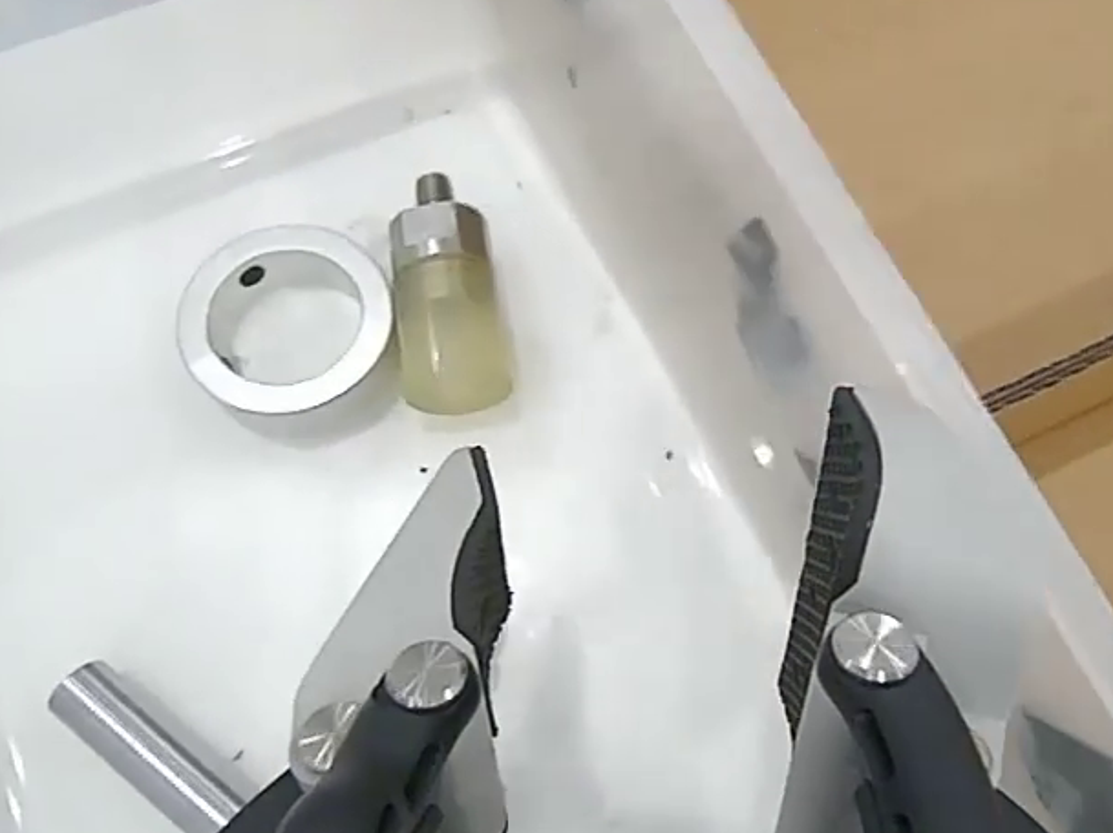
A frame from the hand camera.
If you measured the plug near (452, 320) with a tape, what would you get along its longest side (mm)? 60 millimetres
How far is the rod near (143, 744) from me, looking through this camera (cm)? 17.9 centimetres
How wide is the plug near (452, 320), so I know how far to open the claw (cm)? 2.2 centimetres
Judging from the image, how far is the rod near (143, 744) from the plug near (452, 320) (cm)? 10.7 centimetres
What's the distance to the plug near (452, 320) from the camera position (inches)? 7.9 inches
